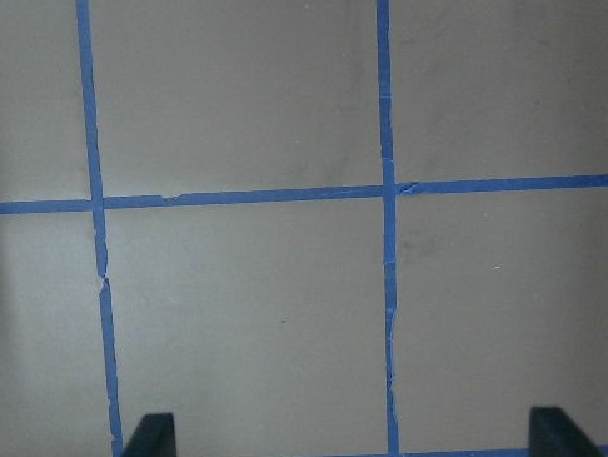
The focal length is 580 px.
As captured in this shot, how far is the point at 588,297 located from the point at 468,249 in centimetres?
11.1

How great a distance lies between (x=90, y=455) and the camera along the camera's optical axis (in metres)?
0.512

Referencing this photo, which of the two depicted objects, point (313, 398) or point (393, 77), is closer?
point (393, 77)

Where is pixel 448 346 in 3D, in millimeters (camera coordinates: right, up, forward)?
(123, -100, 498)

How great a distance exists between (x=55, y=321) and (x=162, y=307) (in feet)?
0.303

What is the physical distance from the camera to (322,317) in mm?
496

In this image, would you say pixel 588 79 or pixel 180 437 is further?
pixel 180 437

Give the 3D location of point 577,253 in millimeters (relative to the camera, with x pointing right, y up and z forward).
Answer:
(229, -21, 487)

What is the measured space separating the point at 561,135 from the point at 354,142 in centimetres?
17.0

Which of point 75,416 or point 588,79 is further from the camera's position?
point 75,416

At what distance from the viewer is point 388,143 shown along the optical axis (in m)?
0.477

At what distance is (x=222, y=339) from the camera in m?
0.499

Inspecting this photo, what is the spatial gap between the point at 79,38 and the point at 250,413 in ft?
1.136

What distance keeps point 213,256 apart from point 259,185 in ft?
0.233

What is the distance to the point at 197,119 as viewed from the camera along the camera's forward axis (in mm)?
476

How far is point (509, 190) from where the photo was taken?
1.577ft

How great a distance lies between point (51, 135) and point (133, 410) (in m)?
0.244

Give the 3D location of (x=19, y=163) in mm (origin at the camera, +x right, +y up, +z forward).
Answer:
(-237, 54, 482)

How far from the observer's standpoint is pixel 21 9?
1.530 ft

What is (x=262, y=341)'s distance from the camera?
0.499 m

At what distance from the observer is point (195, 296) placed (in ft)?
1.623
